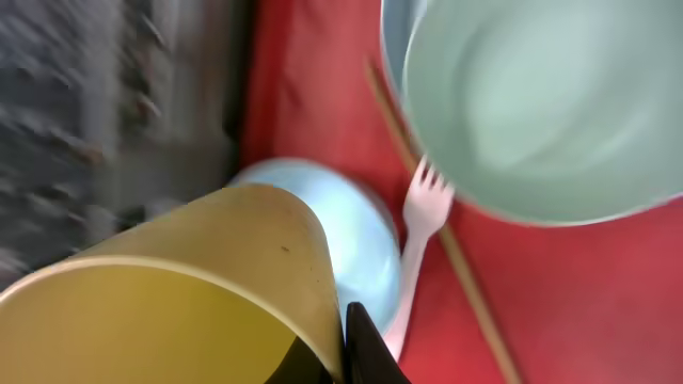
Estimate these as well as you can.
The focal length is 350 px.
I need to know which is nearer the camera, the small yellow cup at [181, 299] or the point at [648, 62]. small yellow cup at [181, 299]
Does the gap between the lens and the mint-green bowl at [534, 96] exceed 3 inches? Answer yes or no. Yes.
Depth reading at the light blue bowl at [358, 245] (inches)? 7.3
